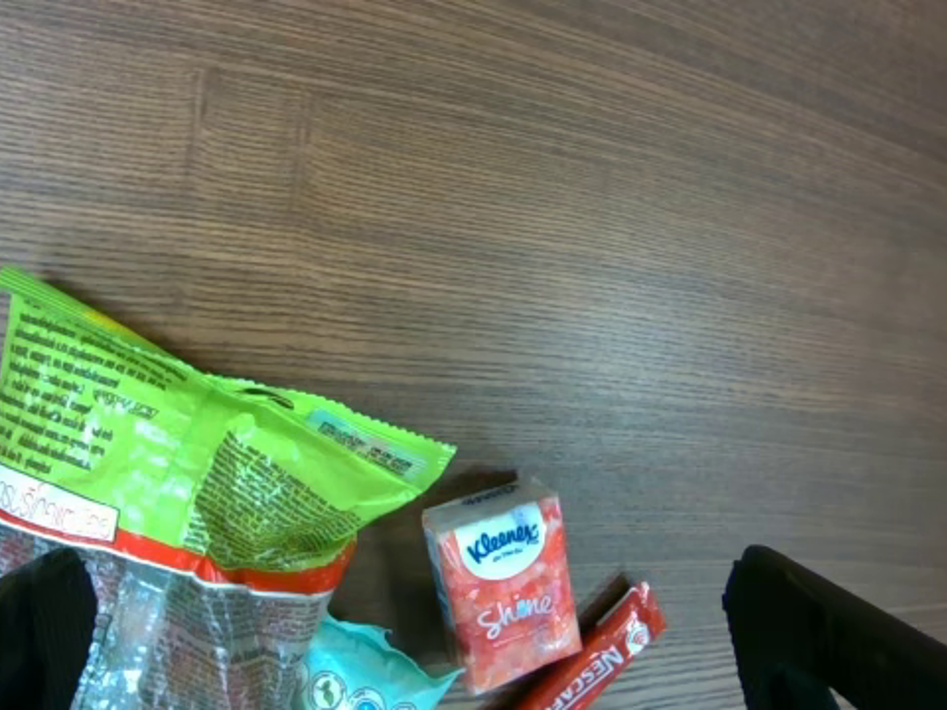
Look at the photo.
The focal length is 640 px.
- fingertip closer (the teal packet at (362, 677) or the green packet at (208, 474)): The green packet.
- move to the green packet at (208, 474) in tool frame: 0.059 m to the left, 0.040 m down, 0.080 m forward.
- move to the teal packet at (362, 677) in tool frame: 0.018 m to the left, 0.133 m down, 0.085 m forward.
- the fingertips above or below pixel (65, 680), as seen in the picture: Above.
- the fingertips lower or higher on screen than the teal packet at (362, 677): Higher.
